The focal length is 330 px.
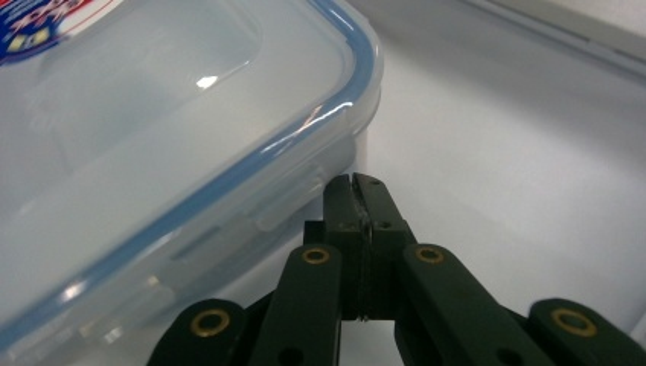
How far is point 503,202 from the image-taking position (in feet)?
0.425

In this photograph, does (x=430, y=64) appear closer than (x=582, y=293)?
No

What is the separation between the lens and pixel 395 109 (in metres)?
0.151

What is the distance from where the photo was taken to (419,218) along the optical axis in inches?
5.20

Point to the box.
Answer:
(151,138)

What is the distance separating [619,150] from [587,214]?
0.102 feet

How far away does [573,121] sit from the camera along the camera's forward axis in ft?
0.448

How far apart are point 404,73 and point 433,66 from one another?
1.4 cm

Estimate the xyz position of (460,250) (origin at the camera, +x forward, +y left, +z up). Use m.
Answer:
(0.125, -0.053, -0.026)

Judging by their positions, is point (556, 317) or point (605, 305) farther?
point (605, 305)

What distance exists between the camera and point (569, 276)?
0.383 ft

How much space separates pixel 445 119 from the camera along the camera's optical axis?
14.6 centimetres

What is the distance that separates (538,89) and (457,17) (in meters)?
0.053

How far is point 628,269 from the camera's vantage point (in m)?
0.115

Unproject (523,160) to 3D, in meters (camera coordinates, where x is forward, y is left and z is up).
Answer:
(0.134, -0.082, 0.009)

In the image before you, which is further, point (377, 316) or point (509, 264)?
point (509, 264)

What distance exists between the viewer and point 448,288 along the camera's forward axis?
0.060m

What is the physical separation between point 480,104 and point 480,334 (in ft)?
0.398
